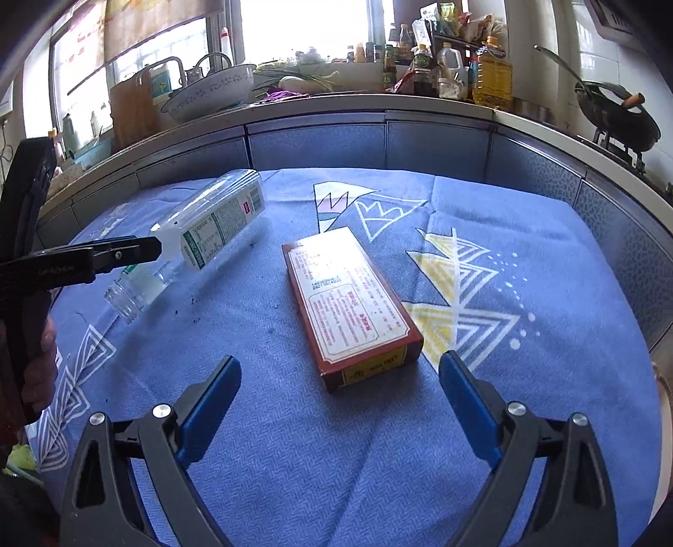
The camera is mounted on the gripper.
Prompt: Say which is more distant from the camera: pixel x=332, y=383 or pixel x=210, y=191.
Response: Pixel x=210, y=191.

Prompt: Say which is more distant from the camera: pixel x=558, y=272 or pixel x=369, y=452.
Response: Pixel x=558, y=272.

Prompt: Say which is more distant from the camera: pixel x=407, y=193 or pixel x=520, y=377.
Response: Pixel x=407, y=193.

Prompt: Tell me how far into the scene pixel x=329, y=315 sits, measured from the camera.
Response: Approximately 15.1cm.

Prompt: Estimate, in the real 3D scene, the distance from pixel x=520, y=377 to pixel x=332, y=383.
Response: Approximately 11.5cm.

